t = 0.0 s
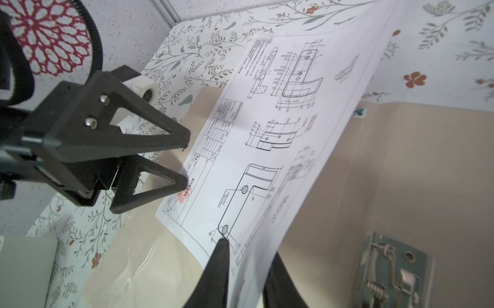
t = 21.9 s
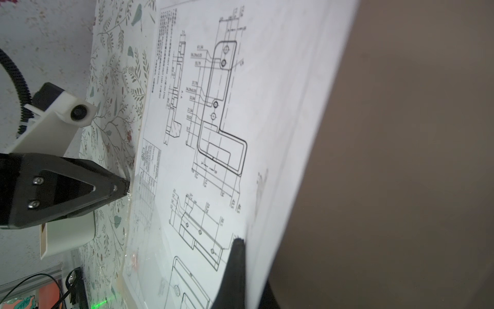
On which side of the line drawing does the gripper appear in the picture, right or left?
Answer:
right
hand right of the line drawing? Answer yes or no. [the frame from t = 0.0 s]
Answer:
no
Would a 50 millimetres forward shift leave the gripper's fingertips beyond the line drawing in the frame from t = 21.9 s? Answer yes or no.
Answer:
no
